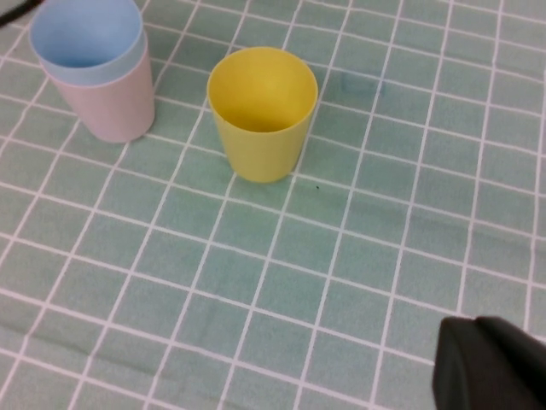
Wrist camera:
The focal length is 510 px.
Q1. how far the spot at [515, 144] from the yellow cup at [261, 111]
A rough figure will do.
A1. approximately 227 millimetres

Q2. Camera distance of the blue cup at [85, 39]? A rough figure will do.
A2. approximately 402 millimetres

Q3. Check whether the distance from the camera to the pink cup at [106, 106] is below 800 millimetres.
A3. yes

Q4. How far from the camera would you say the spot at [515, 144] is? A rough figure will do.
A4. approximately 458 millimetres

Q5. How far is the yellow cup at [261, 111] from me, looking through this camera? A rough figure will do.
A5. approximately 430 millimetres

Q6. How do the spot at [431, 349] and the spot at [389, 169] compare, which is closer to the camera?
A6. the spot at [431, 349]

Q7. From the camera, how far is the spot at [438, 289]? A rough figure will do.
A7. approximately 394 millimetres

